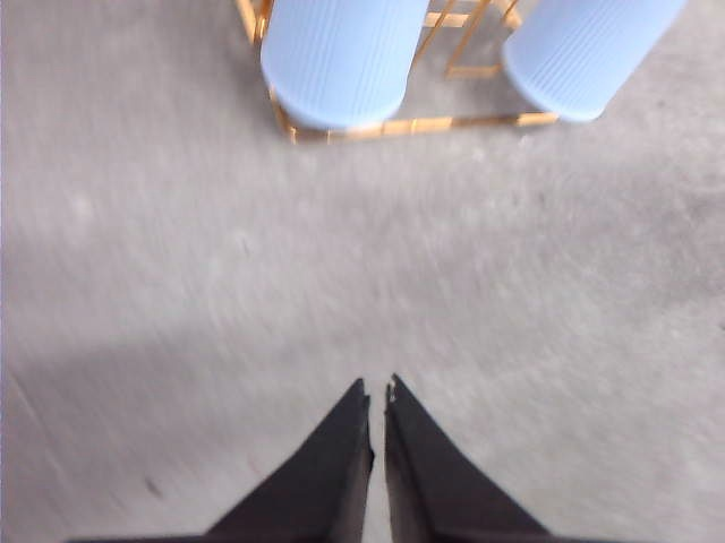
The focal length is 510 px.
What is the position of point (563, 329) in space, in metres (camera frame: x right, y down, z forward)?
(0.123, 0.039, 0.340)

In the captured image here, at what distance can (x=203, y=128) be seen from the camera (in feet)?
1.01

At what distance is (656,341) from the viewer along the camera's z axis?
1.190ft

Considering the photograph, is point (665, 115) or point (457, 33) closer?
point (457, 33)

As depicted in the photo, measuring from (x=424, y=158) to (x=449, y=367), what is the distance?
147 mm

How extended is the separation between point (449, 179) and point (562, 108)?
91 millimetres

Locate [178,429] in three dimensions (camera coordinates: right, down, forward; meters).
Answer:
(-0.092, 0.074, 0.240)

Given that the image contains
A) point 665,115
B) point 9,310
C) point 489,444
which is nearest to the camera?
point 9,310

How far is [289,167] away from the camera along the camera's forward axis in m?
0.32

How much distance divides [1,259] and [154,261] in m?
0.07

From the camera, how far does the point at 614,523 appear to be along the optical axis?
0.966ft

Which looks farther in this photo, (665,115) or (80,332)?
(665,115)

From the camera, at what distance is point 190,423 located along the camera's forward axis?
24.3 centimetres

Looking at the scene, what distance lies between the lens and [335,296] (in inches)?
11.61

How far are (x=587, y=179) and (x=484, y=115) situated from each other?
0.10 m

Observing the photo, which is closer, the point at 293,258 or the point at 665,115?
the point at 293,258

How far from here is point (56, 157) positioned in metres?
0.27

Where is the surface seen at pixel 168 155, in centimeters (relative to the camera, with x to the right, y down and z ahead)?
(-11.9, -6.6, 29.4)

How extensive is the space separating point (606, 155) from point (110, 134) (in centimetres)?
36.6

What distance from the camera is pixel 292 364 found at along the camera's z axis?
27.1cm

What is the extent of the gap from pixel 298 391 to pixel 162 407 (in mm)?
64

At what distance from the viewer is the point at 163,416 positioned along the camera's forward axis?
240 millimetres

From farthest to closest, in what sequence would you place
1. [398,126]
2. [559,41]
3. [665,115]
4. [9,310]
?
[665,115] → [398,126] → [559,41] → [9,310]
